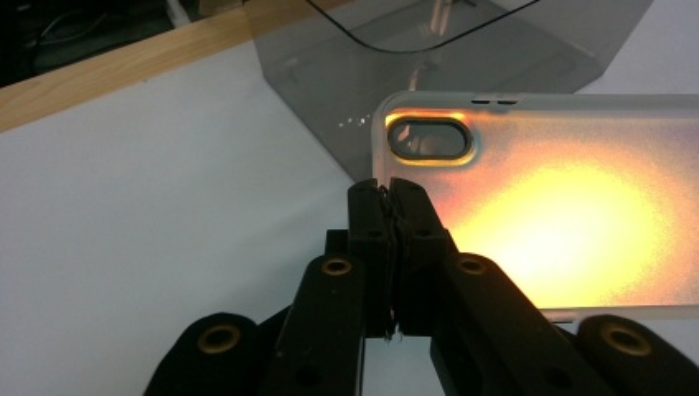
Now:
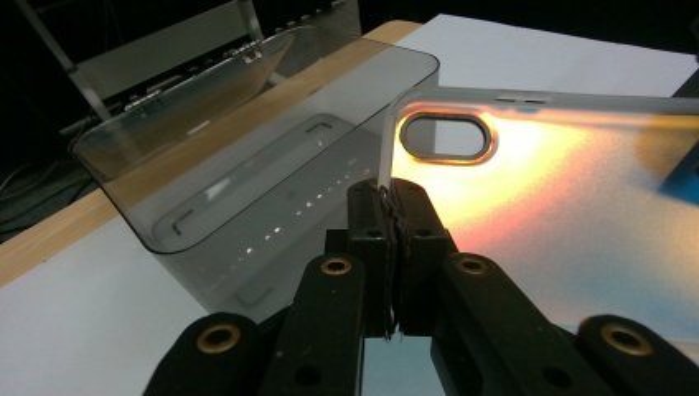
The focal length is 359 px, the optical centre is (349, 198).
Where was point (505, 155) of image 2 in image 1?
moved
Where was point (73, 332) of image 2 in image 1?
[190, 153]
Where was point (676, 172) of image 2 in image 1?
out of view
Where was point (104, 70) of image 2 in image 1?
out of view
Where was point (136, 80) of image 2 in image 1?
out of view
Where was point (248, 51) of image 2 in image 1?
out of view
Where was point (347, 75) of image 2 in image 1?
out of view
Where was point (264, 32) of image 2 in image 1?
out of view
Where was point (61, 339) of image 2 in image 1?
[178, 156]
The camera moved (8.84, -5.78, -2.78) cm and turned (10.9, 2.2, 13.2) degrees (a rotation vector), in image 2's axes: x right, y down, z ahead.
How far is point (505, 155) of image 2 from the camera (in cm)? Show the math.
Same point in image 1: it moved, so can't triangulate
Depth ≈ 11.5 cm
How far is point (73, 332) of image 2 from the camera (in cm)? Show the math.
Same point in image 1: (190, 153)
Lens distortion: small
Without the rotation = (190, 153) rotated by (-10.9, -2.2, -13.2) degrees = (174, 261)
Shift in x = 174 − 73 = 101 px
Pixels from centre = 174 − 349 = -175 px
Depth = (focal length × move right − pixels from centre × move ahead) / shift = (359 × 8.84 − (-175) × (-2.78)) / 101 = (3173.56 − 486.5) / 101 = 2687.06 / 101 = 26.6 cm
